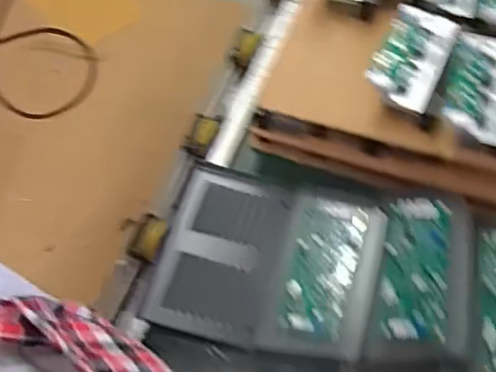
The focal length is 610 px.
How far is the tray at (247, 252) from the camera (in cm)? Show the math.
Edge pixels: (163, 242), (374, 289)
Physical size ≈ 22.5 cm
Size in pixels = √((374 - 163)² + (289 - 242)²) = 216 px
Distance from the camera = focal length × physical size / size in pixels = 610 × 22.5 / 216 = 63.5 cm
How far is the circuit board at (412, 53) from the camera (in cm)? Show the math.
Edge pixels: (429, 12), (390, 107)
Physical size ≈ 10.7 cm
Size in pixels = √((429 - 390)² + (107 - 12)²) = 103 px
Distance from the camera = focal length × physical size / size in pixels = 610 × 10.7 / 103 = 63.4 cm
